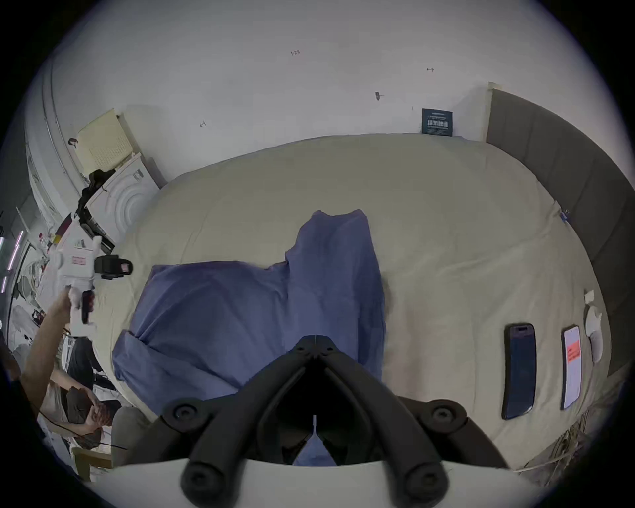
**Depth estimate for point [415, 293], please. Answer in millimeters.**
257 millimeters.

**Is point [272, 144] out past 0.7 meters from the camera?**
Yes.

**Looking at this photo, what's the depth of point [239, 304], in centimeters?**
26.9 centimeters.

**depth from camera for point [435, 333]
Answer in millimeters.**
215 millimeters.

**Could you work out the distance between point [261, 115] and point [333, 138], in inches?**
16.2 inches.

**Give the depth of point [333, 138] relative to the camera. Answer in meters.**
0.795 meters.

